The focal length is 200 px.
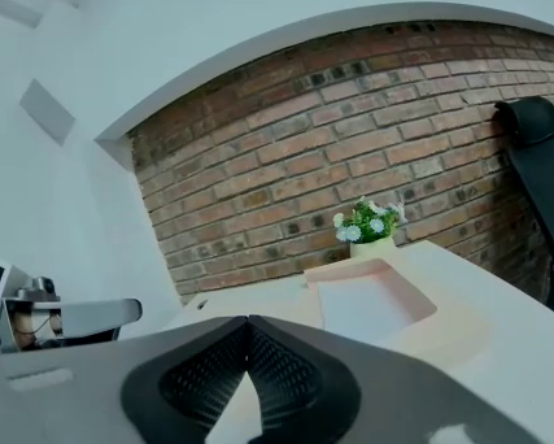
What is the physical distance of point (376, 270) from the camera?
0.447 metres

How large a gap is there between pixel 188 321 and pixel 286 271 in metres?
0.330

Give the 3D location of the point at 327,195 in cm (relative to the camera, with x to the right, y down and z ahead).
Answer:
(14.8, -7.7, 56.7)

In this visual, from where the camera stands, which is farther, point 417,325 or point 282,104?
point 282,104

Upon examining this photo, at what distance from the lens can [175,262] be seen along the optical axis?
663 mm

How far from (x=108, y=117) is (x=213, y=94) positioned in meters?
0.361

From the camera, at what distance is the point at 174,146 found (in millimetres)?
594

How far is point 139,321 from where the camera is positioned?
0.497 m

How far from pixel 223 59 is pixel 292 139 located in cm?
29.8

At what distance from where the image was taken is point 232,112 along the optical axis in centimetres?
55.6

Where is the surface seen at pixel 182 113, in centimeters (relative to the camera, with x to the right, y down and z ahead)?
(-31.6, -37.6, 57.1)

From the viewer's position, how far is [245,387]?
0.770 feet

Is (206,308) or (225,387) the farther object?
(206,308)

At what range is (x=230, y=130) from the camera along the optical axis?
0.567 m

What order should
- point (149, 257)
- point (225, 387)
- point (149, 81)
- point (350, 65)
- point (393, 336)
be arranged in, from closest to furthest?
point (225, 387) → point (393, 336) → point (149, 81) → point (350, 65) → point (149, 257)

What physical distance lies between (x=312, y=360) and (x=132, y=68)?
0.782m

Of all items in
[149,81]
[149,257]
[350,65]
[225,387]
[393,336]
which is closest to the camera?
[225,387]

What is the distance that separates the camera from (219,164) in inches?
23.14

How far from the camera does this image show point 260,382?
0.089 metres

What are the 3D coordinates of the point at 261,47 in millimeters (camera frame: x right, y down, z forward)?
(-27, -475, 428)

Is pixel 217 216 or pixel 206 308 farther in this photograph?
pixel 217 216

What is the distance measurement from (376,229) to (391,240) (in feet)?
0.266

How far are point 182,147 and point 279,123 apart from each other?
33.4 centimetres
